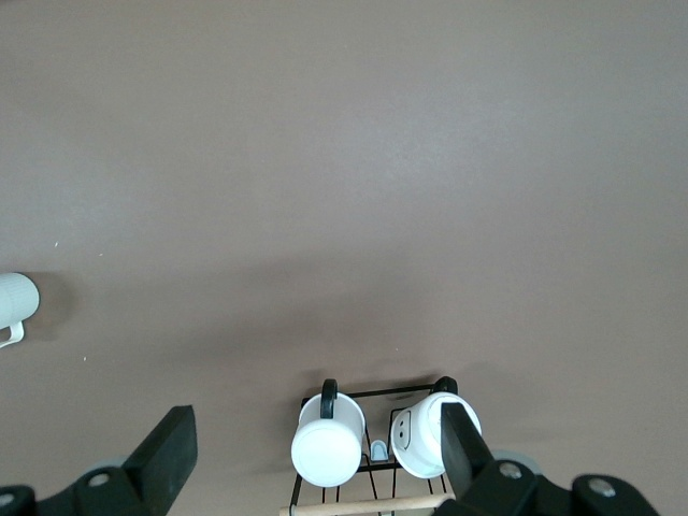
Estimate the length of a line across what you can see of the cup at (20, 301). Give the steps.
Actual span: about 10.6 cm
Edge pixels: (20, 273), (20, 341)
Span in the image = 341 - 273 = 68 px
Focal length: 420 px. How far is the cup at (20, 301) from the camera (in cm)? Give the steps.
Depth = focal length * actual span / span in the image = 420 * 10.6 / 68 = 65.5 cm
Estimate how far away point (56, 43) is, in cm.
58.3
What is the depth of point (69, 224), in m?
0.625
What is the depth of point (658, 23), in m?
0.552
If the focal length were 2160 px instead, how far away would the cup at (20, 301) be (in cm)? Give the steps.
Depth = focal length * actual span / span in the image = 2160 * 10.6 / 68 = 336.7 cm
